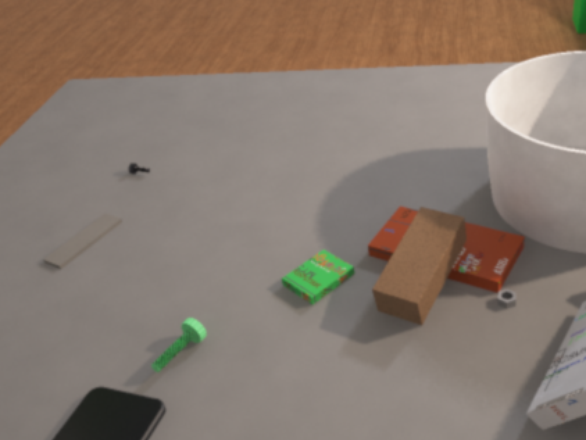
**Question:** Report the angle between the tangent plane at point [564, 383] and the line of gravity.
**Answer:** approximately 38°

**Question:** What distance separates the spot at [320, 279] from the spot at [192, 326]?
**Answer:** approximately 13 centimetres

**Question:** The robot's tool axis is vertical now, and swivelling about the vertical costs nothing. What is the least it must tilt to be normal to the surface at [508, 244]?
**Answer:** approximately 1°

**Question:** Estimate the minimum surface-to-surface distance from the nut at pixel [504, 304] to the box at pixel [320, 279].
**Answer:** approximately 14 centimetres

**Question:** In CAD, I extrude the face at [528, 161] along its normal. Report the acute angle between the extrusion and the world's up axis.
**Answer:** approximately 88°

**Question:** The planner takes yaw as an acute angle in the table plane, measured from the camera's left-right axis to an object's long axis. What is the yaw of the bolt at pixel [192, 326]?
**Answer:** approximately 55°

